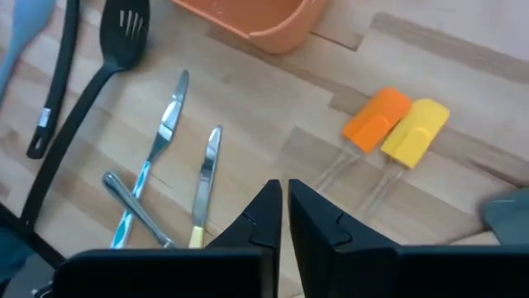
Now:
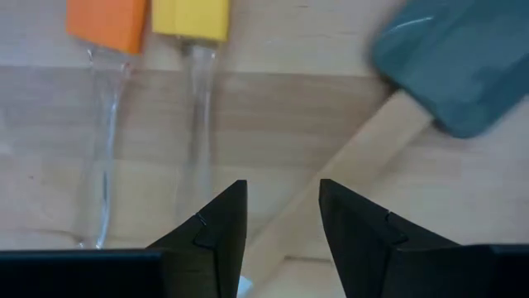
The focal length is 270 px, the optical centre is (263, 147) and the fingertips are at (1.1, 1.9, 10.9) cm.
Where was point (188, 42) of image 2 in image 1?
[394, 160]
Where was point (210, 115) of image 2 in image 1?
[385, 193]
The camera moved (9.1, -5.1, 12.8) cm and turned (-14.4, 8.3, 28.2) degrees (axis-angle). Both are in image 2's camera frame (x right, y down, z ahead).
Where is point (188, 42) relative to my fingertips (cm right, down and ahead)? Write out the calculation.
In image 1: (394, 160)
Lens distortion: small
With the camera's turn undone = (394, 160) rotated by (14.4, -8.3, -28.2) degrees = (329, 41)
Parallax in x = 329 - 188 = 141 px
Pixels from centre = 329 - 263 = 66 px
Depth = (focal length * move right - pixels from centre * move ahead) / parallax = (270 * 9.1 - 66 * 12.8) / 141 = (2457 - 844.8) / 141 = 1612.2 / 141 = 11.4 cm
Right of the camera = (x - centre x) * depth / focal length = (188 - 263) * 11.4 / 270 = -3.2 cm
Down from the camera = (y - centre y) * depth / focal length = (42 - 147) * 11.4 / 270 = -4.4 cm
Offset = (right, down, depth) - fingertips = (-3.2, -4.4, 11.4) - (1.1, 1.9, 10.9) = (-4.3, -6.3, 0.5) cm
If I closed now, would that point be between the fingertips? no
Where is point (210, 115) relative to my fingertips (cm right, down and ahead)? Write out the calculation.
In image 1: (385, 193)
Lens distortion: small
With the camera's turn undone = (385, 193) rotated by (14.4, -8.3, -28.2) degrees = (334, 75)
Parallax in x = 334 - 210 = 124 px
Pixels from centre = 334 - 263 = 71 px
Depth = (focal length * move right - pixels from centre * move ahead) / parallax = (270 * 9.1 - 71 * 12.8) / 124 = (2457 - 908.8) / 124 = 1548.2 / 124 = 12.5 cm
Right of the camera = (x - centre x) * depth / focal length = (210 - 263) * 12.5 / 270 = -2.5 cm
Down from the camera = (y - centre y) * depth / focal length = (115 - 147) * 12.5 / 270 = -1.5 cm
Offset = (right, down, depth) - fingertips = (-2.5, -1.5, 12.5) - (1.1, 1.9, 10.9) = (-3.6, -3.4, 1.6) cm
If I closed now, would that point be between the fingertips? no
